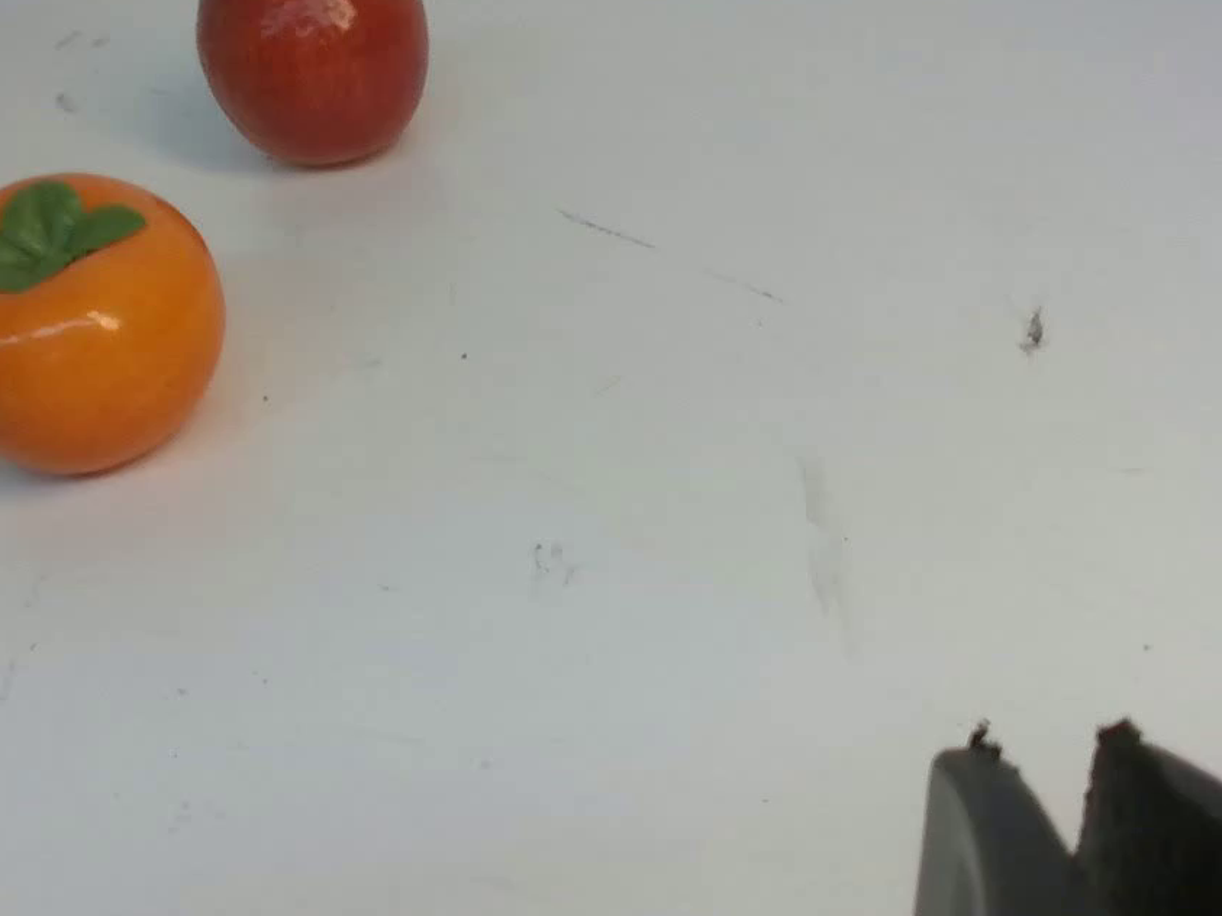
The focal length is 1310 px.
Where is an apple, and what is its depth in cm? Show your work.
Pixel: (308, 44)
Endpoints: (205, 73), (425, 73)
Size in the image = 425 - 205 = 220 px
True size ≈ 7.3 cm
Depth = focal length * true size / size in the image = 1310 * 7.3 / 220 = 43.5 cm
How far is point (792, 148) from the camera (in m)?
0.442
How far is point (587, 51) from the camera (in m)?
0.518
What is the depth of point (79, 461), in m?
0.339
